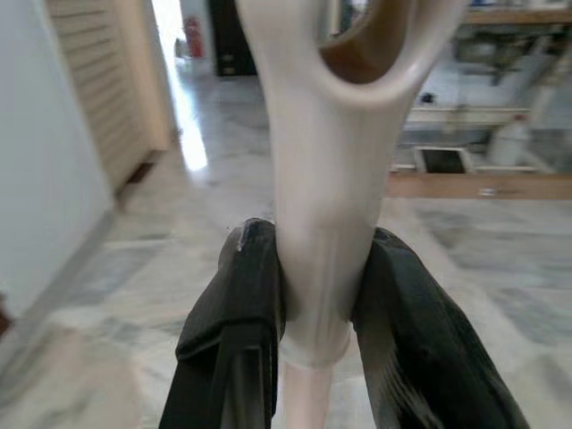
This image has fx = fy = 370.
Which one's nearer, point (x=320, y=331) or point (x=88, y=406)? Answer in a sentence. -> For point (x=320, y=331) versus point (x=88, y=406), closer to the camera is point (x=320, y=331).
Between point (x=146, y=393) and point (x=341, y=329), which is nearer the lens? Answer in a sentence. -> Of point (x=341, y=329) and point (x=146, y=393), the one in front from the camera's view is point (x=341, y=329).
How far back from the lens is point (x=135, y=316) in centimeters? Answer in a sentence. -> The distance from the camera to point (x=135, y=316) comes out to 101.6 cm.
camera to point (x=38, y=399) distance pls
Answer in centimeters. Answer in a sentence. -> In this image, the depth of point (x=38, y=399) is roughly 84.1 cm.
What's the camera's distance to point (x=362, y=218) in centimeters? Answer in a sentence. -> From the look of it, point (x=362, y=218) is 7.1 cm from the camera.
What is the Euclidean distance between point (x=135, y=316) and point (x=88, y=406) in centimeters? Answer in a sentence. -> Point (x=135, y=316) and point (x=88, y=406) are 24.2 cm apart.
Say how far point (x=146, y=393) is from point (x=320, y=331). Answer in centimeters. Answer in a sentence. -> A straight line from point (x=146, y=393) to point (x=320, y=331) would be 91.0 cm long.
